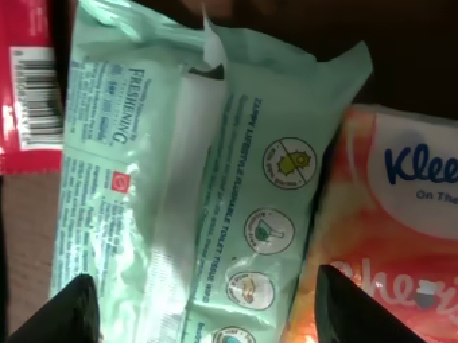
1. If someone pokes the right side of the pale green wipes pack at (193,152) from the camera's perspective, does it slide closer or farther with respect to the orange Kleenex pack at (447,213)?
Farther
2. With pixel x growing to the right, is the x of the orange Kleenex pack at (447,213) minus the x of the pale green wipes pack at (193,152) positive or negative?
Positive
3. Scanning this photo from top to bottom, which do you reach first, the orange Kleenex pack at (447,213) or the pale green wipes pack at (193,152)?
The pale green wipes pack
